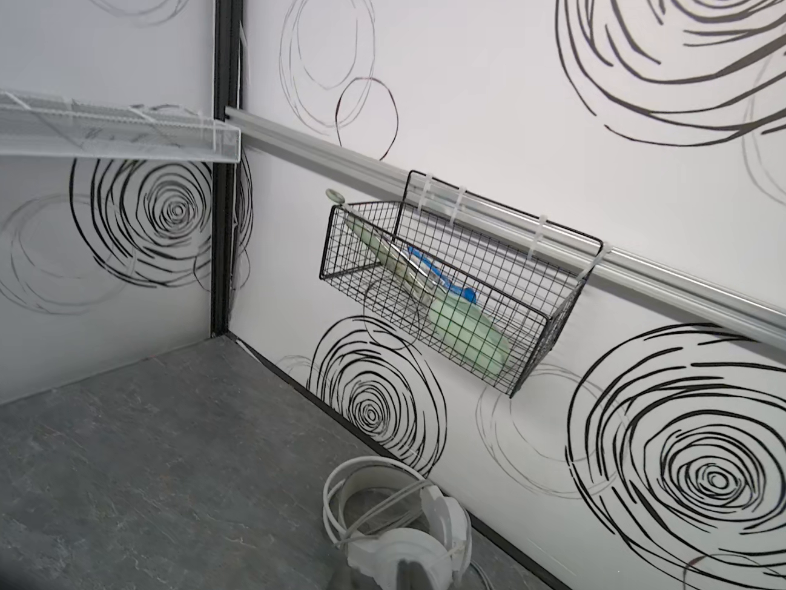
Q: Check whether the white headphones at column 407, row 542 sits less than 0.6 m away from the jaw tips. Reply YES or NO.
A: YES
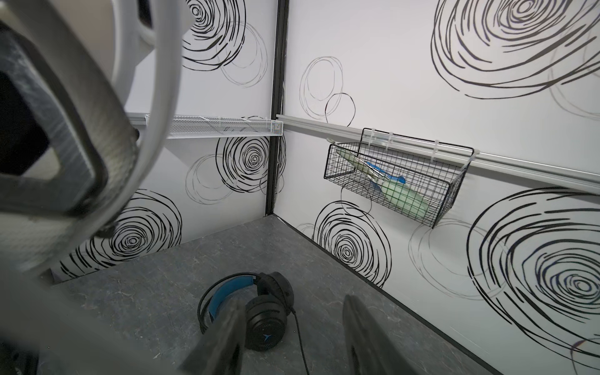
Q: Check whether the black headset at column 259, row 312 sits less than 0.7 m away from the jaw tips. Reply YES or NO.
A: YES
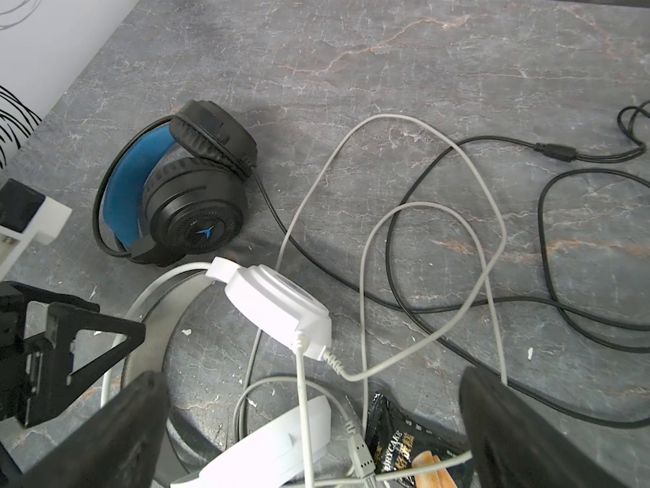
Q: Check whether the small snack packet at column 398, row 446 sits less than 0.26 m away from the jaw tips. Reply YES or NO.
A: YES
